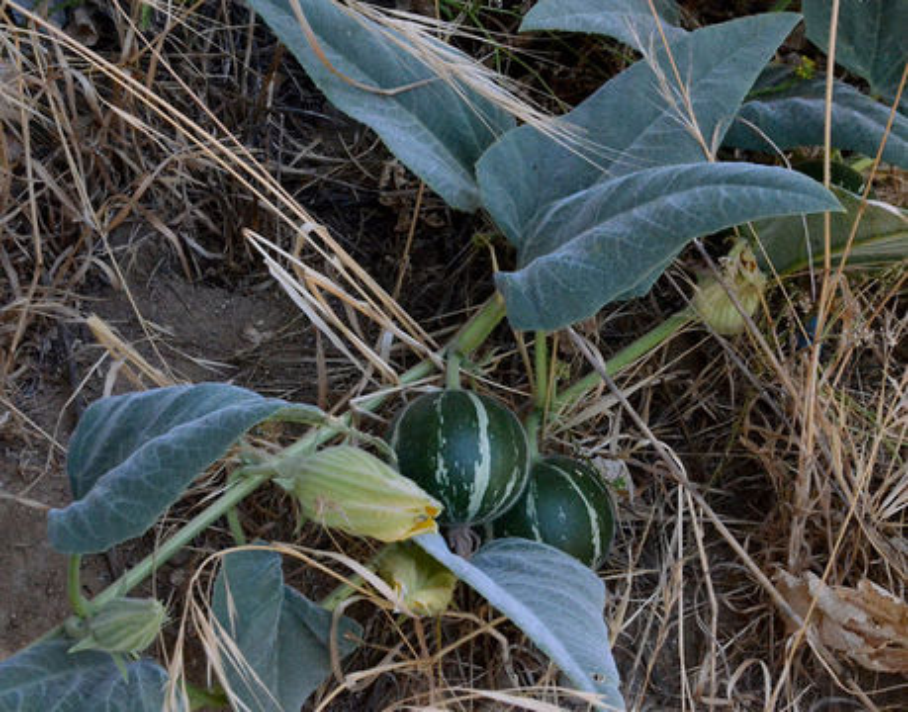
Input: What is the distance between the green leaf underside seen at x=639, y=232 and the yellow flower bud seen at x=359, y=493, measured point to point, in inches?
Output: 7.8 inches
Input: gripper aperture needed for the vine stem seen at x=266, y=471, in inches?
Output: 0.4 inches
Input: Grasp planning: width of the green striped gourd seen at x=463, y=453, in inches?
Output: 3.1 inches
Input: Quick check: width of the yellow flower bud seen at x=359, y=493, in inches?
Output: 1.6 inches
Input: Could you tell me how long the yellow flower bud seen at x=359, y=493 is in the real world, in inches?
Output: 3.5 inches
Input: What's the depth of the yellow flower bud seen at x=359, y=493 in this frame, in inches?
Output: 35.0 inches
